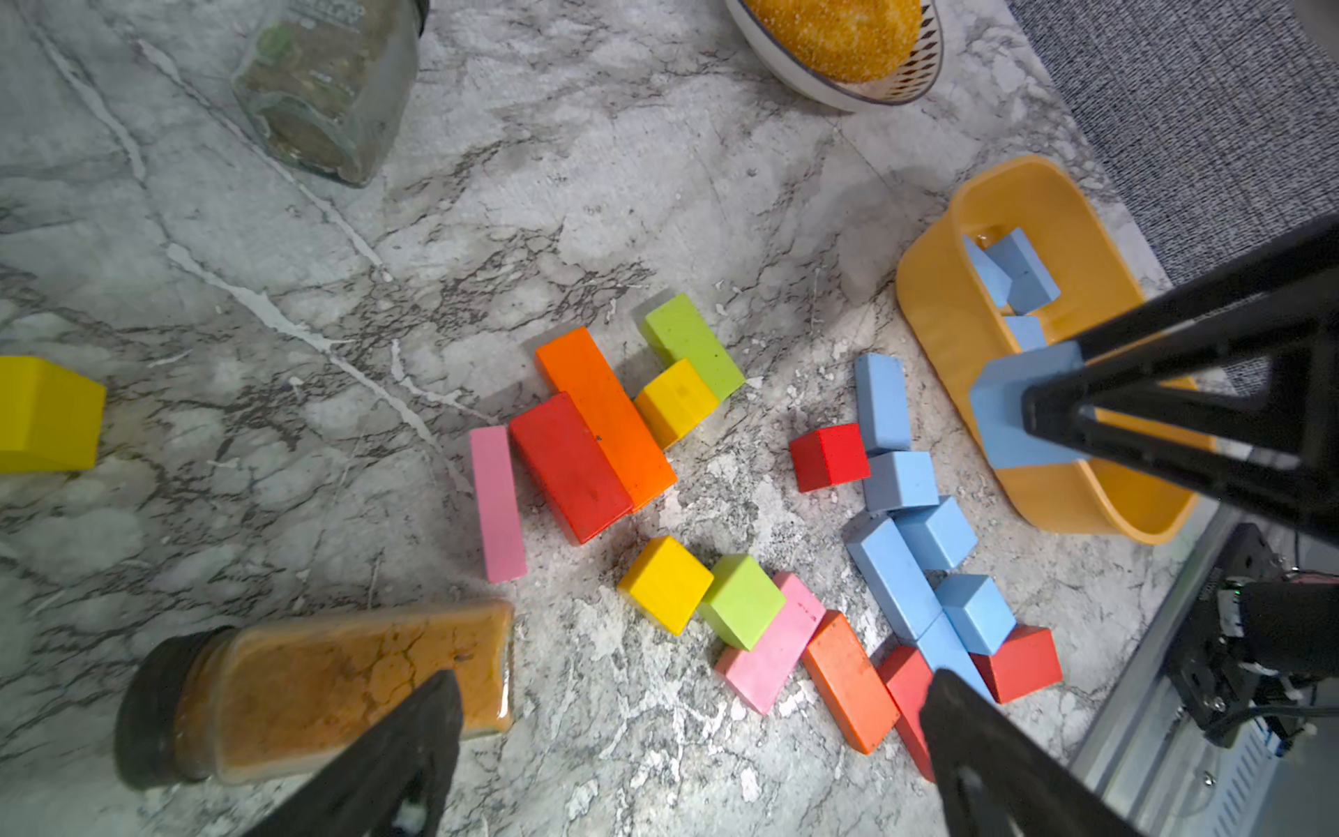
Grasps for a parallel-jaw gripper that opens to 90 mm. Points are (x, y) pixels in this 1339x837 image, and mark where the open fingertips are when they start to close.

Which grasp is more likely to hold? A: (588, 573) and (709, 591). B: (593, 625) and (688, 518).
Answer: B

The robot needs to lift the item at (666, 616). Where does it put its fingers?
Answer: [[645, 680], [669, 494]]

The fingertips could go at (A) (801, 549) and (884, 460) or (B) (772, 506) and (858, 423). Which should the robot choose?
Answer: B

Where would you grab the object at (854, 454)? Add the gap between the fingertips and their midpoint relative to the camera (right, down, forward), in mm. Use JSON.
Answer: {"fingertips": [[806, 514], [827, 414]], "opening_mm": 59, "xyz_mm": [78, 20, 271]}

